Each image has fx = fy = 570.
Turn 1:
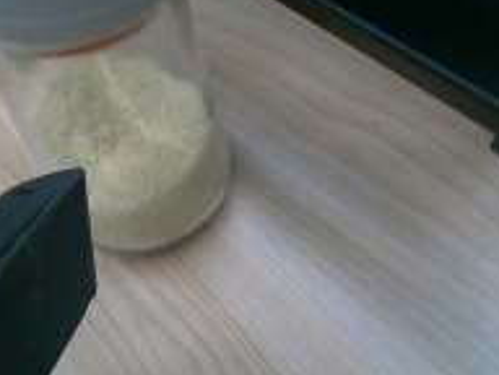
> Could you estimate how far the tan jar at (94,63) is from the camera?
Roughly 120 mm.
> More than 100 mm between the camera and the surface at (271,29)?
Yes.
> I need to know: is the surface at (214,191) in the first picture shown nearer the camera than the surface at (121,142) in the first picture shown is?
No.
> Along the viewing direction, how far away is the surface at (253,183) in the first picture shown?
Roughly 187 mm.
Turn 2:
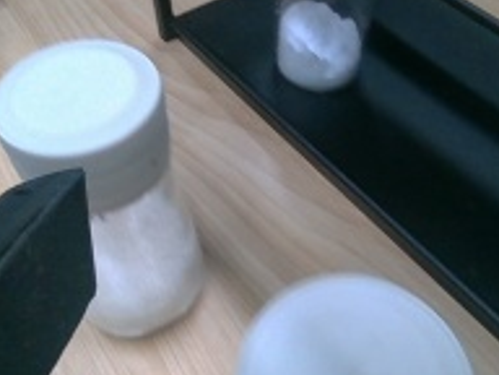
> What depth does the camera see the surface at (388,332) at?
Roughly 130 mm.
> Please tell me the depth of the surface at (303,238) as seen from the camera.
Roughly 296 mm.
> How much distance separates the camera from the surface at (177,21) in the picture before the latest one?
Roughly 130 mm.
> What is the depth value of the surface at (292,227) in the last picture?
Roughly 300 mm.
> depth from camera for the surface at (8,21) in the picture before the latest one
Roughly 108 mm.
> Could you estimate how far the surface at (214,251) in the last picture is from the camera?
Roughly 292 mm.
